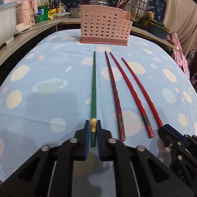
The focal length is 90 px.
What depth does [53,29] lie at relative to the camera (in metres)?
0.417

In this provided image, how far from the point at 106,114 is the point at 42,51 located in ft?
0.924

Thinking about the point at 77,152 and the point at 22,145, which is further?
the point at 22,145

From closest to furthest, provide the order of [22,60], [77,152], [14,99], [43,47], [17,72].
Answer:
[77,152], [14,99], [17,72], [22,60], [43,47]

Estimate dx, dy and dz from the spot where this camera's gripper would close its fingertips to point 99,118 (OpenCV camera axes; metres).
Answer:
(0.009, -0.005, 0.005)

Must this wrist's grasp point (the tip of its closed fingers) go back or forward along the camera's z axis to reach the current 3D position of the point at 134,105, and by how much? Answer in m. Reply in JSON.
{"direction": "forward", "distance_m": 0.025}

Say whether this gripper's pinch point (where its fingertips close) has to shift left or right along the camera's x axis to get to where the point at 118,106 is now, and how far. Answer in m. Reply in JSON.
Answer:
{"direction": "right", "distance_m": 0.039}

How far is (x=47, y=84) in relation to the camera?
0.162m

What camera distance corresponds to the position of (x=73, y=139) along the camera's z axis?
77mm

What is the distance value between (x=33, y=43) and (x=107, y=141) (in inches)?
17.20

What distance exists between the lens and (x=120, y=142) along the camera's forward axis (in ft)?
0.248

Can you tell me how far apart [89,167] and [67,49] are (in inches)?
11.73

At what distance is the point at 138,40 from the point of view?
413mm

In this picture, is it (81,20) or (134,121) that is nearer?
(134,121)

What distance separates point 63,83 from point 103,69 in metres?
0.092

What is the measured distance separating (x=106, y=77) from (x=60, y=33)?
0.398m

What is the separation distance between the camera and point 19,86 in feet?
0.495

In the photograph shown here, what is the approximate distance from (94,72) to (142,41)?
43.5cm

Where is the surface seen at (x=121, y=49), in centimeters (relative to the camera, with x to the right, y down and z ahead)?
(8.0, -16.7, 28.1)

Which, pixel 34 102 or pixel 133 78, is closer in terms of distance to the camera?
pixel 34 102

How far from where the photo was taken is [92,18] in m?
0.215

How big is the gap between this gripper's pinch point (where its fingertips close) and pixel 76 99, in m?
0.047

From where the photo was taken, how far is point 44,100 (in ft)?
0.463

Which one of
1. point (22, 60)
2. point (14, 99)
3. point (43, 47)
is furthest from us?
point (43, 47)

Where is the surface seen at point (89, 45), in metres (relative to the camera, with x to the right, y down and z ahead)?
(-0.028, -0.178, 0.275)

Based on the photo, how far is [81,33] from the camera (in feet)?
0.852

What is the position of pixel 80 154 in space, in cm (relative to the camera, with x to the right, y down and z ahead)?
(-1.4, 4.6, 6.5)
